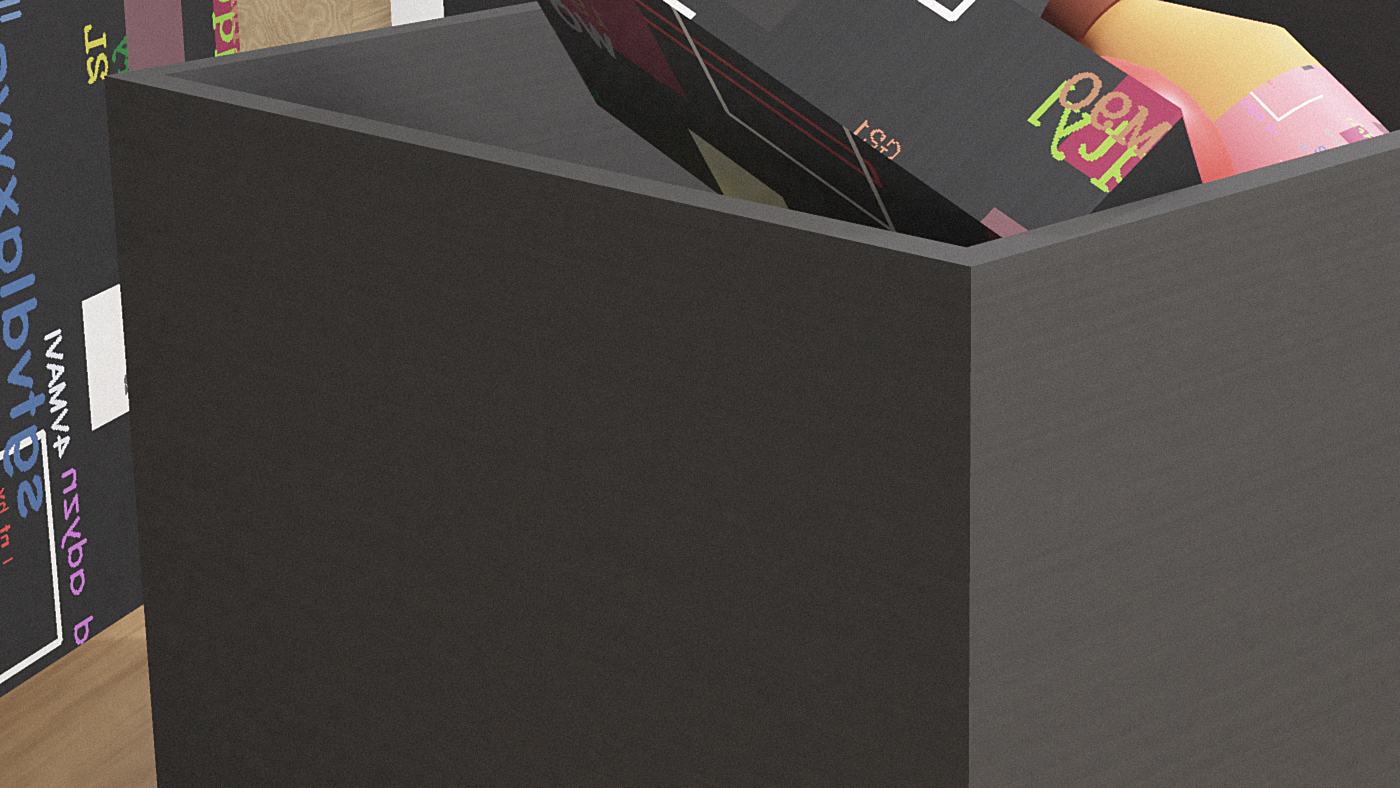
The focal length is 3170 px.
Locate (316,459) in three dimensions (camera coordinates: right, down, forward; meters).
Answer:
(-0.083, 0.014, 0.685)

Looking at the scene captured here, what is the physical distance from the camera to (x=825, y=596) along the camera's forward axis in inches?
22.70

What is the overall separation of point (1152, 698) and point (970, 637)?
2.28 inches

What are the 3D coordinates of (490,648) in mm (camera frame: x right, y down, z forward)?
(-43, 53, 654)

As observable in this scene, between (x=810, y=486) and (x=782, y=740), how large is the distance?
5.3cm

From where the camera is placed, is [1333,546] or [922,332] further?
[1333,546]

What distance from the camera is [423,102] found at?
76.7cm

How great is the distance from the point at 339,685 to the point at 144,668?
28.7cm

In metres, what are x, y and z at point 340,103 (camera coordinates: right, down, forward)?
(-0.085, -0.069, 0.750)

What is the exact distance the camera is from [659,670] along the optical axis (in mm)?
616

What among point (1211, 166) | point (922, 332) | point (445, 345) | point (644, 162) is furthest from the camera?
point (644, 162)

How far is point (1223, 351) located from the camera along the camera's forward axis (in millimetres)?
588

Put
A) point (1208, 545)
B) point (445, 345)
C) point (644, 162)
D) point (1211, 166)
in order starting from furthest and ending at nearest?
point (644, 162)
point (1211, 166)
point (445, 345)
point (1208, 545)

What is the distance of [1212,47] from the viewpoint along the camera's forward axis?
78.2 cm

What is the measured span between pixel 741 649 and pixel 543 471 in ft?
0.197

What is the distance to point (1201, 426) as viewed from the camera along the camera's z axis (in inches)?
23.14

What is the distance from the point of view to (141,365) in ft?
2.390

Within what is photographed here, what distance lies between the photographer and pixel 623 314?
60.1cm

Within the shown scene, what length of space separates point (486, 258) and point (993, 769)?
5.80 inches

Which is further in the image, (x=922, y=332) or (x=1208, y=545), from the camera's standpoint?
(x=1208, y=545)

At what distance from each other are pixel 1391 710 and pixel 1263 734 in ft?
0.147

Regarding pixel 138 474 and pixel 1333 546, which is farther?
pixel 138 474

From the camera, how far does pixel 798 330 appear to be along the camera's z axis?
0.567m
